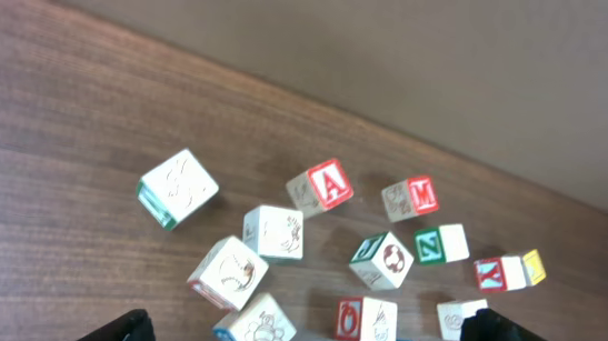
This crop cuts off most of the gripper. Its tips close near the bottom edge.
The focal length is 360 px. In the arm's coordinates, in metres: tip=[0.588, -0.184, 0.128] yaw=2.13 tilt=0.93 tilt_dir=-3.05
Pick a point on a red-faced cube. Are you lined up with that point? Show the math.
Red-faced cube: pixel (319, 189)
Going straight down, the gripper lands at: (188, 326)
Gap right in the picture ≈ 0.068 m
Gap up in the picture ≈ 0.088 m
Picture right, in the arm's axes = (cos(yaw), sin(yaw)) = (cos(2.13), sin(2.13)) = (-0.531, 0.848)
Picture up, in the arm's axes = (-sin(yaw), cos(yaw)) = (-0.848, -0.531)
Move = gap right × picture right + gap up × picture up = 0.068 × (-0.531, 0.848) + 0.088 × (-0.848, -0.531) = (-0.111, 0.011) m
New position = tip + move = (0.588, -0.184) + (-0.111, 0.011) = (0.477, -0.173) m
Distance to move = √((-0.111)² + 0.011²) = 0.112 m
Lined up (within 0.02 m)? 0.112 ≥ 0.02, so no
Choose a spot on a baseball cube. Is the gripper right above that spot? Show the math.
Baseball cube: pixel (226, 278)
Going straight down, the gripper lands at: (188, 326)
Gap right in the picture ≈ 0.011 m
Gap up in the picture ≈ 0.025 m
Picture right, in the arm's axes = (cos(yaw), sin(yaw)) = (cos(2.13), sin(2.13)) = (-0.531, 0.848)
Picture up, in the arm's axes = (-sin(yaw), cos(yaw)) = (-0.848, -0.531)
Move = gap right × picture right + gap up × picture up = 0.011 × (-0.531, 0.848) + 0.025 × (-0.848, -0.531) = (-0.027, -0.004) m
New position = tip + move = (0.588, -0.184) + (-0.027, -0.004) = (0.561, -0.188) m
Distance to move = √((-0.027)² + (-0.004)²) = 0.027 m
Lined up (within 0.02 m)? 0.027 ≥ 0.02, so no
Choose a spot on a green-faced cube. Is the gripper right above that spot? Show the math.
Green-faced cube: pixel (440, 242)
Going straight down, the gripper lands at: (188, 326)
Gap right in the picture ≈ 0.187 m
Gap up in the picture ≈ 0.067 m
Picture right, in the arm's axes = (cos(yaw), sin(yaw)) = (cos(2.13), sin(2.13)) = (-0.531, 0.848)
Picture up, in the arm's axes = (-sin(yaw), cos(yaw)) = (-0.848, -0.531)
Move = gap right × picture right + gap up × picture up = 0.187 × (-0.531, 0.848) + 0.067 × (-0.848, -0.531) = (-0.156, 0.123) m
New position = tip + move = (0.588, -0.184) + (-0.156, 0.123) = (0.432, -0.061) m
Distance to move = √((-0.156)² + 0.123²) = 0.199 m
Lined up (within 0.02 m)? 0.199 ≥ 0.02, so no
